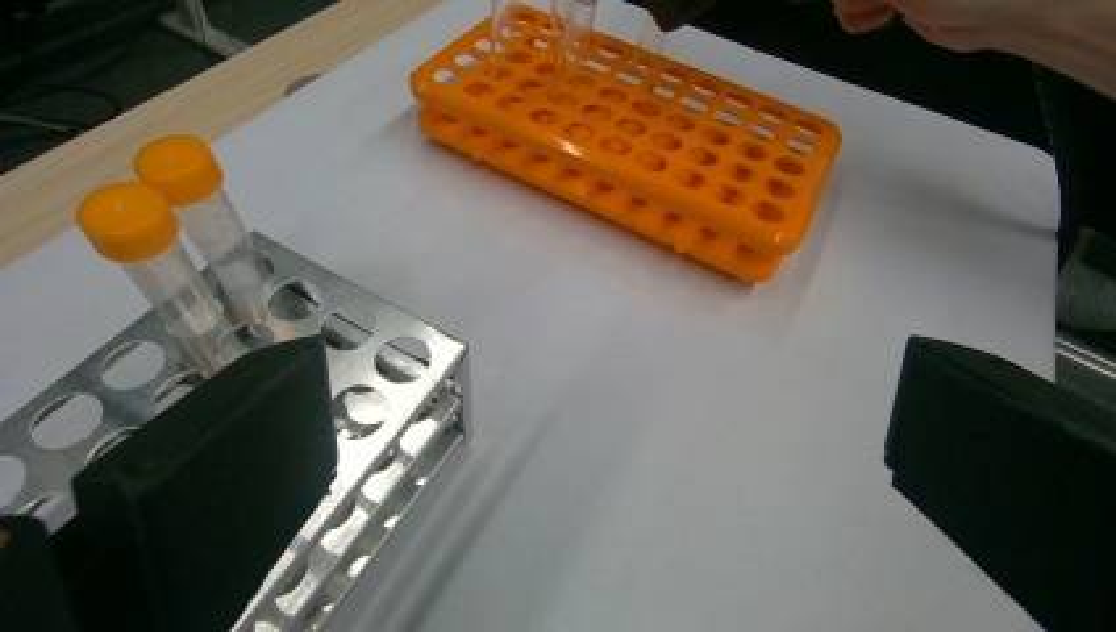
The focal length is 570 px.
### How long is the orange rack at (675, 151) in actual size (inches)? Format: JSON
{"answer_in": 9}

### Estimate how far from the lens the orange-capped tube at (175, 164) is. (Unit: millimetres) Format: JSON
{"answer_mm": 165}

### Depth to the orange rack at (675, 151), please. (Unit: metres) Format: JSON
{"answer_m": 0.32}

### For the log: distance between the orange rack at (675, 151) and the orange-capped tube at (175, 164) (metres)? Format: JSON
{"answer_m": 0.24}

